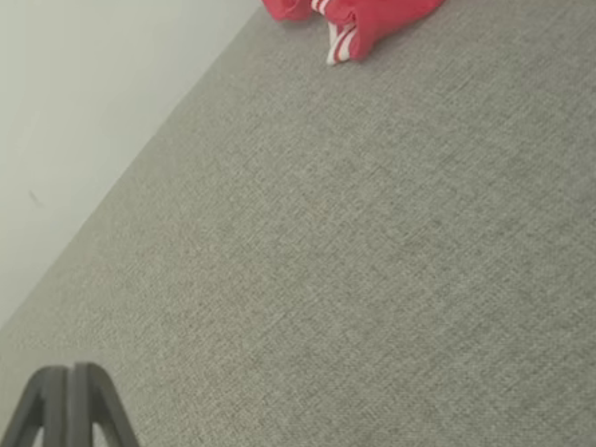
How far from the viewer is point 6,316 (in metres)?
0.617

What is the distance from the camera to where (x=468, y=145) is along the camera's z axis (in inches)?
10.29

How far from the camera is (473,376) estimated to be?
0.198 metres

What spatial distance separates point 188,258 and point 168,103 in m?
0.285

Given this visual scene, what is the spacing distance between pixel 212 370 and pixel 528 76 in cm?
15.1

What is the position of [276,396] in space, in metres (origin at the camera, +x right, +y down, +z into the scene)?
(-0.006, 0.062, 0.241)

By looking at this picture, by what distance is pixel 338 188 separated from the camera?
0.301 metres

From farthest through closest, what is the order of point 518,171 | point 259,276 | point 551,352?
point 259,276 > point 518,171 > point 551,352

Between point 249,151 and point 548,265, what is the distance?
0.684 ft

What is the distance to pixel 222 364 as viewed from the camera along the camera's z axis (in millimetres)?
277

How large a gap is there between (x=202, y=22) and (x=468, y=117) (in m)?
0.380

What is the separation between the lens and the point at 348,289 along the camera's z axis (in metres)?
0.253

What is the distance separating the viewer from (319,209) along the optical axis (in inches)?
11.87

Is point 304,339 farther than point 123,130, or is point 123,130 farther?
point 123,130

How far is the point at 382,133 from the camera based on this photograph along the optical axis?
0.304m

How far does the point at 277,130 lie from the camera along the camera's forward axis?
1.237ft

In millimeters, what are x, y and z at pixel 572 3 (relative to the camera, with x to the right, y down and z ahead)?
(87, -70, 271)

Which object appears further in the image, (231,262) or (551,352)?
(231,262)

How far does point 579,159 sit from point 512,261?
3.5 centimetres

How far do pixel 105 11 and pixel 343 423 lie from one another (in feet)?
1.511

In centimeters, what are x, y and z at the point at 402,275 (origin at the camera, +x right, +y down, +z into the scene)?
(3.4, 1.8, 24.1)

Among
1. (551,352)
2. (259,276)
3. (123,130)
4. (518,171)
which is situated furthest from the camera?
(123,130)

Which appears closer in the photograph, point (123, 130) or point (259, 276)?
point (259, 276)
